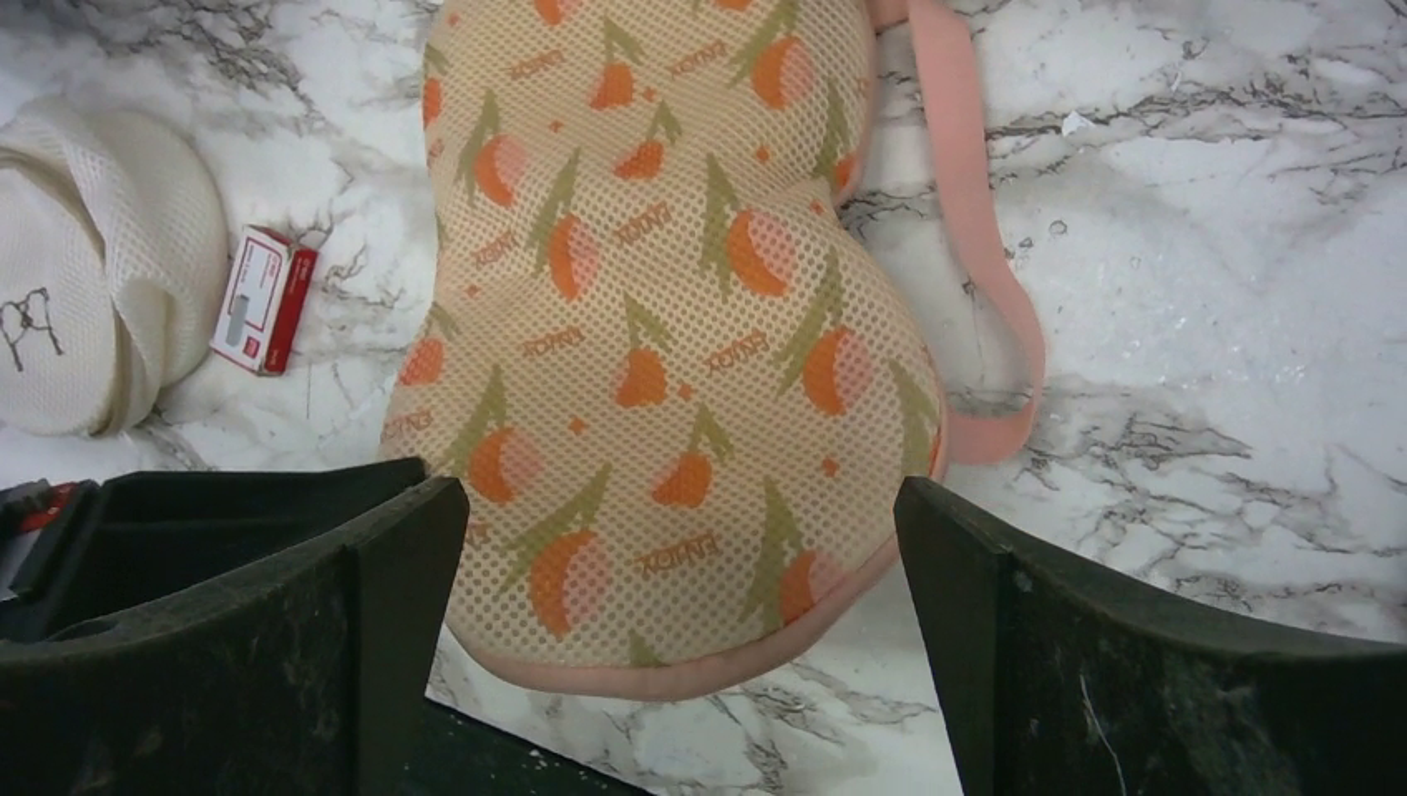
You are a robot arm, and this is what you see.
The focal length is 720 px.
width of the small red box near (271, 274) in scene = 1.6 inches
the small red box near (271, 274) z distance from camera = 14.3 inches
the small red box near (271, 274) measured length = 2.8 inches
